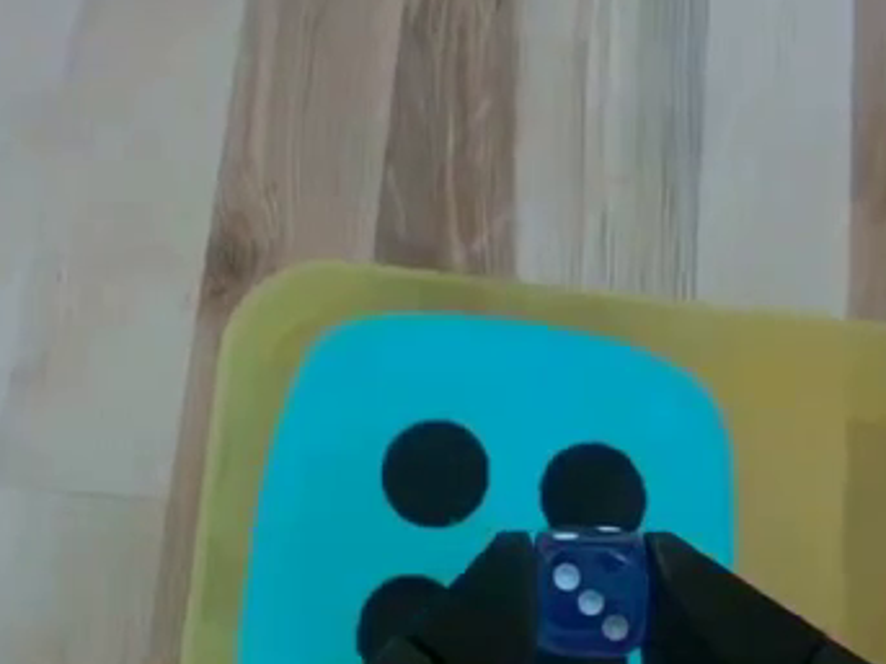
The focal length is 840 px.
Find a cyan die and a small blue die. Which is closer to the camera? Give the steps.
Cyan die: at (455, 471), depth ≈ 13.4 cm
Small blue die: at (590, 598), depth ≈ 10.2 cm
Compare the depths: 10.2 < 13.4
Answer: small blue die
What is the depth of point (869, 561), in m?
0.22
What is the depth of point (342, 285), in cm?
15.4
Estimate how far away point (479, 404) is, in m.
0.14
